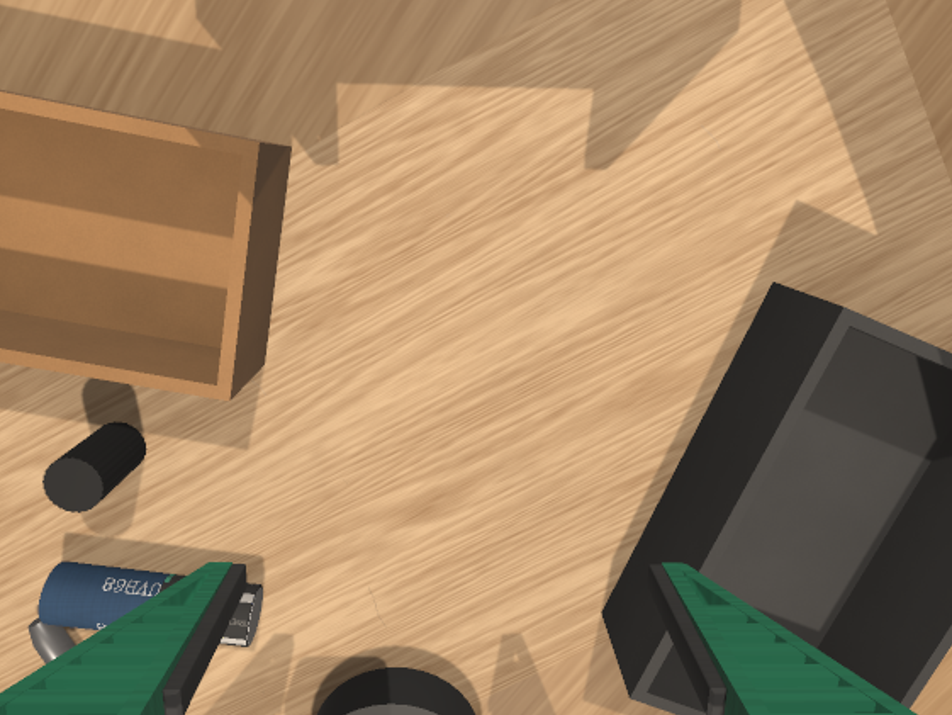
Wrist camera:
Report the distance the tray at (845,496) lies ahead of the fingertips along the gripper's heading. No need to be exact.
approximately 11 centimeters

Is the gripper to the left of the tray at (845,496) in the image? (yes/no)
yes

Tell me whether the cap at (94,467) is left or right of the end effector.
left

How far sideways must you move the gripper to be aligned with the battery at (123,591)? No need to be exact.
11 centimeters left

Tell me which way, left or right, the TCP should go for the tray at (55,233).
left

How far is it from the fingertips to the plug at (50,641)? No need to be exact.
approximately 20 centimeters

